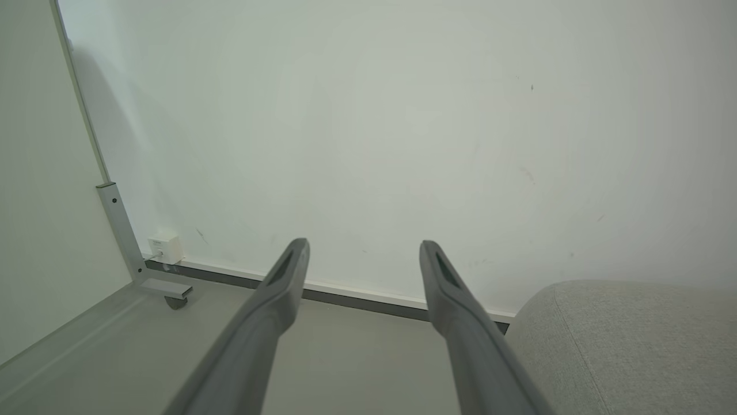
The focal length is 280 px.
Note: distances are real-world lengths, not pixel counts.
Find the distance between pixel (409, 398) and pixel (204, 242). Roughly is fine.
That's roughly 761 mm.
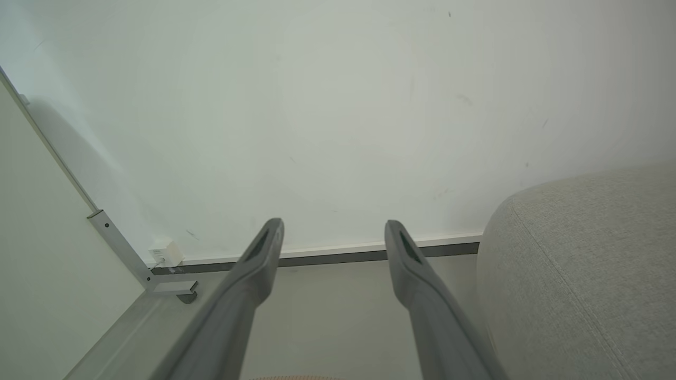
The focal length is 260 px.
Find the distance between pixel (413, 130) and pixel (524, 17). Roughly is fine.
That's roughly 274 mm.
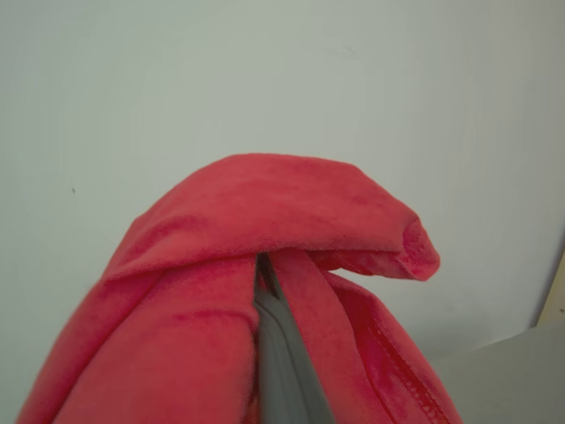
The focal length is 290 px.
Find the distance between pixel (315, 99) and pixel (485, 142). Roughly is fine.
That's roughly 383 mm.
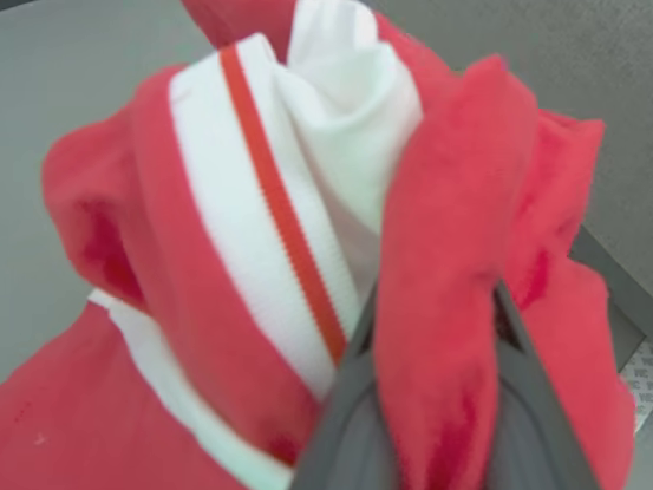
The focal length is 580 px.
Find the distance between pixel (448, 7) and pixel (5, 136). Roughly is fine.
That's roughly 365 mm.
